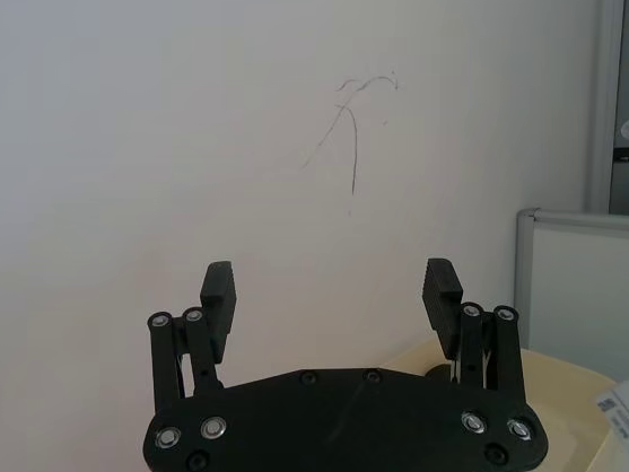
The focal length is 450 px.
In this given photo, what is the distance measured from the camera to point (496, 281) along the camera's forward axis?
2.636ft

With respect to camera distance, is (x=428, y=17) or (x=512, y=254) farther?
(x=512, y=254)

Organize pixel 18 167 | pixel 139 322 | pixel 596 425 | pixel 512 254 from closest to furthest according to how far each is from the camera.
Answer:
pixel 18 167
pixel 139 322
pixel 596 425
pixel 512 254

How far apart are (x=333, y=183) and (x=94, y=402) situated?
0.337m

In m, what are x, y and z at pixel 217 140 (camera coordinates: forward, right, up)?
(0.430, -0.094, 0.092)

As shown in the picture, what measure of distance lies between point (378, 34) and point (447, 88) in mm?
151

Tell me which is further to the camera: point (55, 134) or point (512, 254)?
point (512, 254)

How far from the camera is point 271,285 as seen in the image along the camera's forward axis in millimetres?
519

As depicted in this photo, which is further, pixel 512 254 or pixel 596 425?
pixel 512 254

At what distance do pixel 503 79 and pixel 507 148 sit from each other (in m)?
0.113

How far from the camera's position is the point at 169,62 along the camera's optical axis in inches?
15.30

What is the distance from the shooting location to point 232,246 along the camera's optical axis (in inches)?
18.44

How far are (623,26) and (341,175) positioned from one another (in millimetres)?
695

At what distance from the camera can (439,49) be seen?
606mm

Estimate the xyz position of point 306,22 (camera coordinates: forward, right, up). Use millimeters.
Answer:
(467, -8, 225)

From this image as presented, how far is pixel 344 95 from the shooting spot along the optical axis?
0.518 metres

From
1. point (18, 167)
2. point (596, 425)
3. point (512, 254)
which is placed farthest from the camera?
point (512, 254)

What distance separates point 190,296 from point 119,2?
269 mm

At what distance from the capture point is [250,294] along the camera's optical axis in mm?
500

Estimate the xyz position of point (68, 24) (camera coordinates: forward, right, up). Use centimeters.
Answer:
(33.7, -18.8, 16.2)

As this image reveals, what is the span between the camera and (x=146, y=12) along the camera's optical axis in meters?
0.370

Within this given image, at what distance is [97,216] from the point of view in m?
0.378

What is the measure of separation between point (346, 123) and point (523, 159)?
423mm
